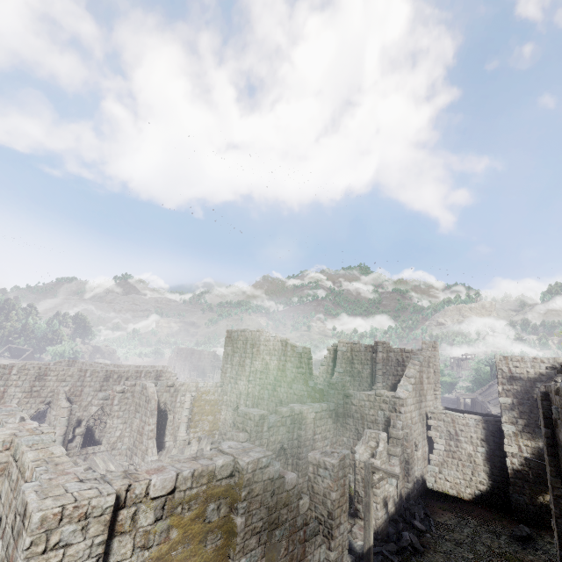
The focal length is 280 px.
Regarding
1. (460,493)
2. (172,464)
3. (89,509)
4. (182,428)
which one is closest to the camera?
(89,509)

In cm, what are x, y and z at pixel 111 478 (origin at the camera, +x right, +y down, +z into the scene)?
(-376, 437, 622)

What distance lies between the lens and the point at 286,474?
10.0 meters

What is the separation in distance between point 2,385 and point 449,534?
102 feet

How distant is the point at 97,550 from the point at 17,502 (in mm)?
1787

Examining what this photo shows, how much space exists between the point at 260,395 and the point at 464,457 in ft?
57.6

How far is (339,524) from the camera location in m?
11.4

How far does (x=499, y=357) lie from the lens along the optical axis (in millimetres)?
20594

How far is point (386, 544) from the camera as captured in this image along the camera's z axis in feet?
45.9

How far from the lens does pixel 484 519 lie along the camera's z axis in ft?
57.1

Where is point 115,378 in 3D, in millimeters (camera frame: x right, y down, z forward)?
(-15583, 9217, 26453)

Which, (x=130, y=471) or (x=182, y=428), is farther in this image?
(x=182, y=428)

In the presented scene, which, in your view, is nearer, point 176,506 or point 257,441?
point 176,506

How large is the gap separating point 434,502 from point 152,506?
71.0ft

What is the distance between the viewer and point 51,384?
75.3 feet

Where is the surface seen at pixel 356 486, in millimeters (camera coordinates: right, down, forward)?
(4058, 11130, 15188)

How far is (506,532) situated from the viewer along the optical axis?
1625 cm

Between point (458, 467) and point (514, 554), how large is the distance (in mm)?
7243

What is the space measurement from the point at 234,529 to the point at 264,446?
8231 mm

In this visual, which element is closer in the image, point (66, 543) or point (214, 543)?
point (66, 543)

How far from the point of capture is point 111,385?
85.9 feet

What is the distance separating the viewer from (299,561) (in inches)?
386

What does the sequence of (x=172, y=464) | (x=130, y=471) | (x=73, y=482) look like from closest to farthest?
(x=73, y=482)
(x=130, y=471)
(x=172, y=464)
